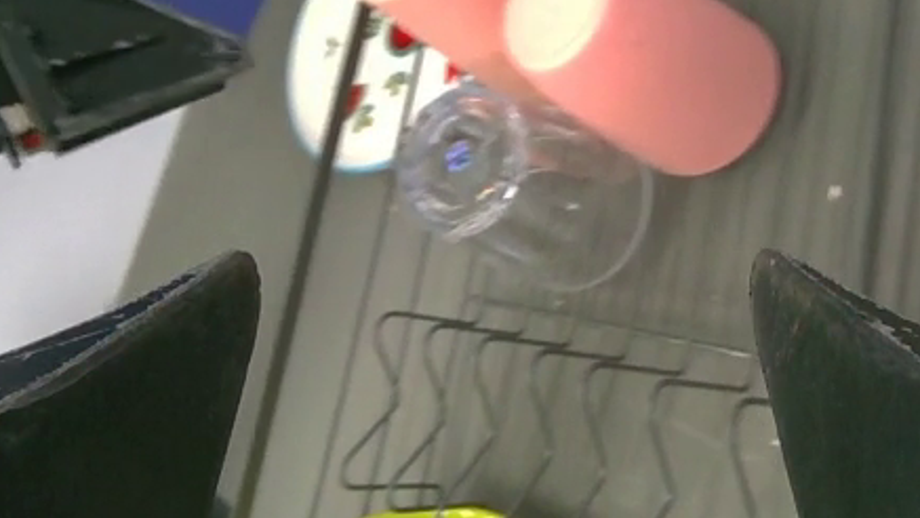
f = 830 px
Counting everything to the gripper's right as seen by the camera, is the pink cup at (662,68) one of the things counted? Yes.
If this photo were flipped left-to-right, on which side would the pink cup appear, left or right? Left.
